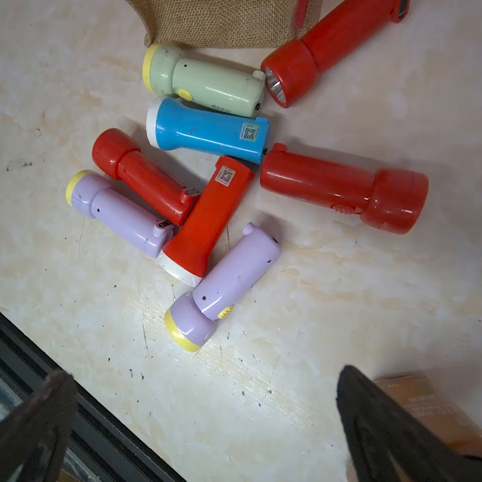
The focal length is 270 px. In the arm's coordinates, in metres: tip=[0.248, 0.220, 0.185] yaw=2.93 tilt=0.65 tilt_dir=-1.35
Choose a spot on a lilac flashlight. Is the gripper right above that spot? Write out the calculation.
Lilac flashlight: pixel (195, 312)
Spot straight below the gripper: (263, 310)
Offset right in the image ~ -0.055 m
Offset up in the image ~ 0.002 m
Image right, in the arm's axes = (cos(yaw), sin(yaw)) = (cos(2.93), sin(2.93)) = (-0.978, 0.210)
Image up, in the arm's axes = (-sin(yaw), cos(yaw)) = (-0.210, -0.978)
Move = offset right * image right + offset up * image up = -0.055 * (-0.978, 0.210) + 0.002 * (-0.210, -0.978) = (0.053, -0.014) m
New position = tip + move = (0.248, 0.220) + (0.053, -0.014) = (0.301, 0.206) m
Length of the move = sqrt(0.053**2 + (-0.014)**2) = 0.055 m
Lined up (within 0.02 m)? 0.055 >= 0.02, so no
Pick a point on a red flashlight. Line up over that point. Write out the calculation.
Red flashlight: pixel (385, 195)
Spot straight below the gripper: (263, 310)
Offset right in the image ~ 0.096 m
Offset up in the image ~ 0.089 m
Image right, in the arm's axes = (cos(yaw), sin(yaw)) = (cos(2.93), sin(2.93)) = (-0.978, 0.210)
Image up, in the arm's axes = (-sin(yaw), cos(yaw)) = (-0.210, -0.978)
Move = offset right * image right + offset up * image up = 0.096 * (-0.978, 0.210) + 0.089 * (-0.210, -0.978) = (-0.113, -0.067) m
New position = tip + move = (0.248, 0.220) + (-0.113, -0.067) = (0.135, 0.153) m
Length of the move = sqrt((-0.113)**2 + (-0.067)**2) = 0.131 m
Lined up already (within 0.02 m)? 0.131 >= 0.02, so no
